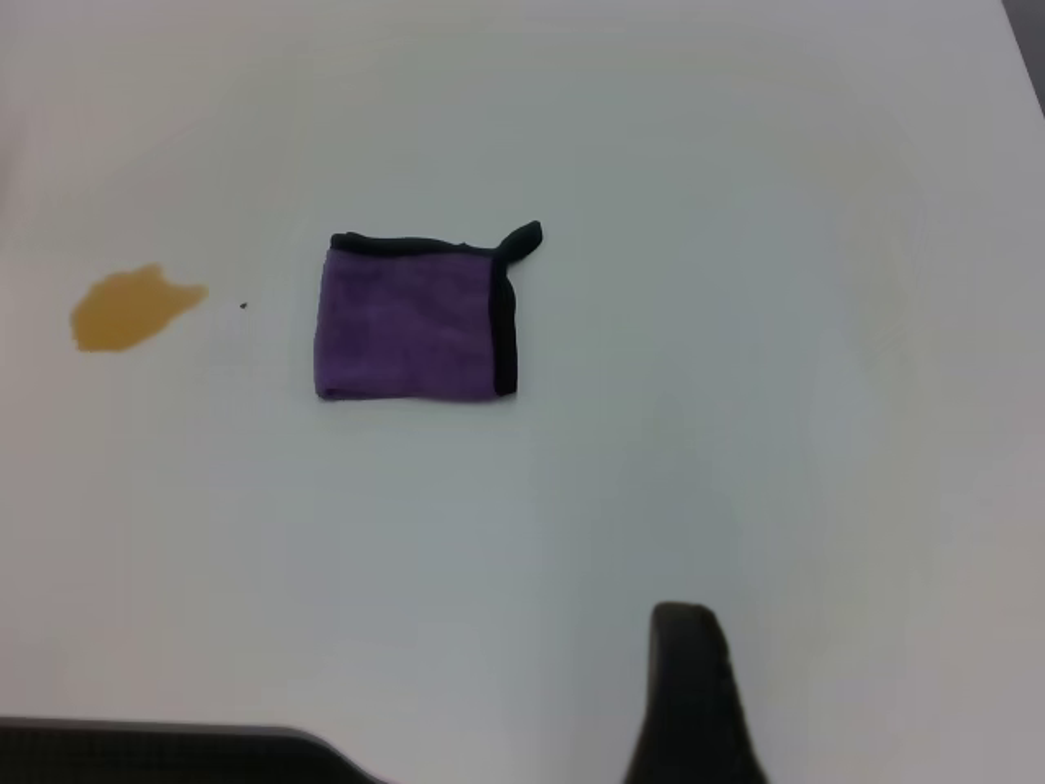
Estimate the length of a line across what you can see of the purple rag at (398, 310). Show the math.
True span ≈ 11.2 cm
Edge pixels: (319, 309), (513, 312)
Span in the image = √((513 - 319)² + (312 - 309)²) = 194 px
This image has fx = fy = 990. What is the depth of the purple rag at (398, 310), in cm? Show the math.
Depth = focal length × true span / span in the image = 990 × 11.2 / 194 = 57.2 cm
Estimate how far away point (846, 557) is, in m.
0.50
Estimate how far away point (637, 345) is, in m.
0.57
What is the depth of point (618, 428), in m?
0.54
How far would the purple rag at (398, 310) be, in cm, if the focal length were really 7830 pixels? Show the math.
Depth = focal length × true span / span in the image = 7830 × 11.2 / 194 = 452.0 cm
